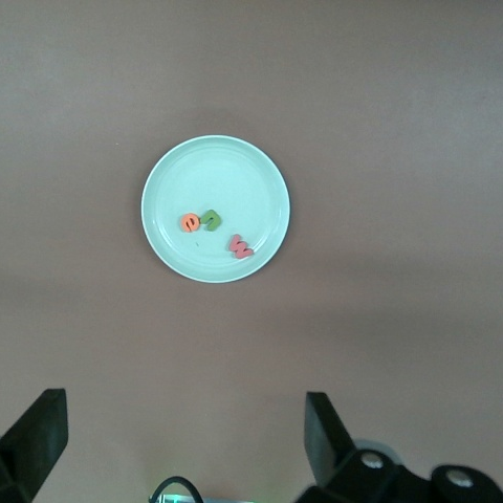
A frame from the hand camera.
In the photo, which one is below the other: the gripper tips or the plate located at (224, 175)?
the gripper tips
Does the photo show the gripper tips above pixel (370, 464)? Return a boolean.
true
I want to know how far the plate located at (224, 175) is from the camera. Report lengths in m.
around 0.548 m
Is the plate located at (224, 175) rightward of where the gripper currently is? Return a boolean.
true
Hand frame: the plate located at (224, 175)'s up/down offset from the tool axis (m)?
0.119 m up
